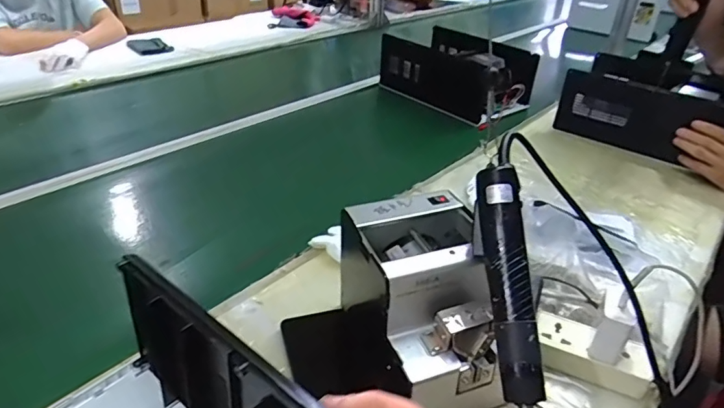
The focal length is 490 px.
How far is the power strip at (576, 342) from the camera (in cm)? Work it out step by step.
Endpoints: (538, 337), (652, 377)
Physical size ≈ 12.8 cm
Size in pixels = √((652 - 538)² + (377 - 337)²) = 121 px
Distance = focal length × physical size / size in pixels = 490 × 12.8 / 121 = 51.8 cm
